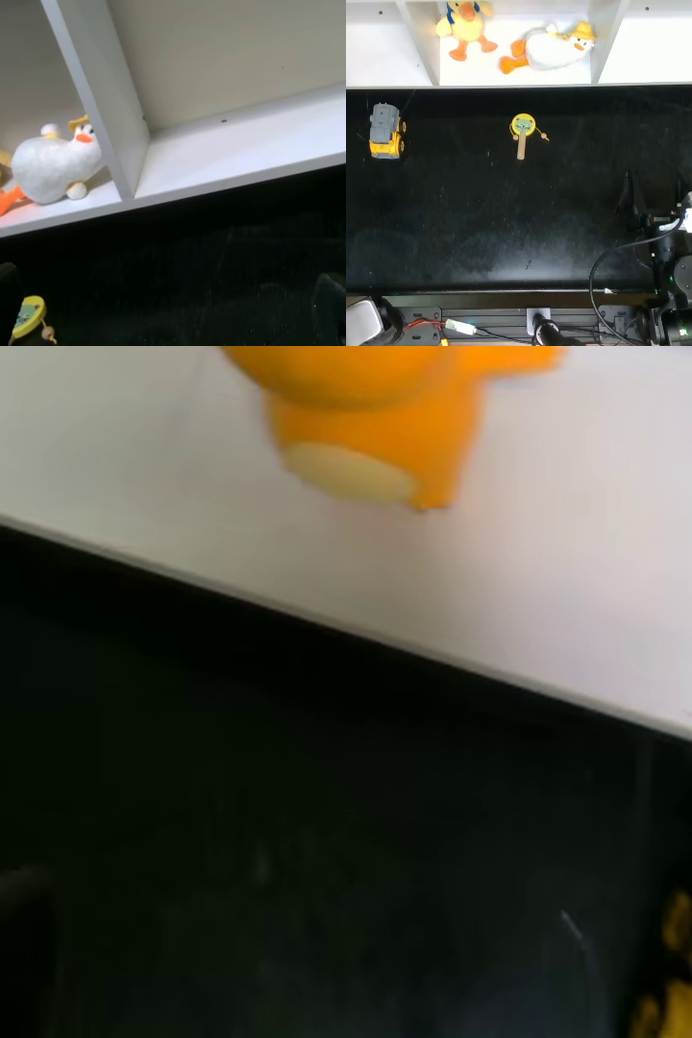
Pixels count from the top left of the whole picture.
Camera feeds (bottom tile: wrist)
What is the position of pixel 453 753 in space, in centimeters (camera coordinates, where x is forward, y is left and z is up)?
(34.4, -4.6, -2.6)

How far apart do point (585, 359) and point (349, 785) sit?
0.188 metres

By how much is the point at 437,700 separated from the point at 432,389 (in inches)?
6.52

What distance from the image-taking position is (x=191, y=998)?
0.329 metres

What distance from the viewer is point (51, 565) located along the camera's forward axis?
15.10 inches

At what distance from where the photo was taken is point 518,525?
0.266 meters

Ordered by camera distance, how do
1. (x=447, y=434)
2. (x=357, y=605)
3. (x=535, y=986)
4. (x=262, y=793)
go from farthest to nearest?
(x=262, y=793)
(x=535, y=986)
(x=357, y=605)
(x=447, y=434)

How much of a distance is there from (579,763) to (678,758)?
41 mm

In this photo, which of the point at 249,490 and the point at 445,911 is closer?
the point at 249,490

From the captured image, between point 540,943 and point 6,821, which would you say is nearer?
point 540,943

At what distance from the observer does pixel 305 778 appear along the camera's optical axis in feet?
1.139

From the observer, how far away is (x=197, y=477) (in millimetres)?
282

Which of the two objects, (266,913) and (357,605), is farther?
(266,913)

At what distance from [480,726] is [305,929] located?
4.36 inches

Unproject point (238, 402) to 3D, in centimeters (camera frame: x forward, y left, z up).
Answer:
(28.7, 3.7, 10.2)

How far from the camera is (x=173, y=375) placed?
0.292 metres

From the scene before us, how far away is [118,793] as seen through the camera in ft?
1.159

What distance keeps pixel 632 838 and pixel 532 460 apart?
16.0cm

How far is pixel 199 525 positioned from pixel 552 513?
119 mm

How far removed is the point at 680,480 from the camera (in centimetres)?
26.3

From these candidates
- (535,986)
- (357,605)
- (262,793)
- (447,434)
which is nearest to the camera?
(447,434)

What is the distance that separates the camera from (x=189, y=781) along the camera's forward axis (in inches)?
13.85

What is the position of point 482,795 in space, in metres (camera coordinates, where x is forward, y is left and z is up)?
(0.338, -0.058, -0.044)
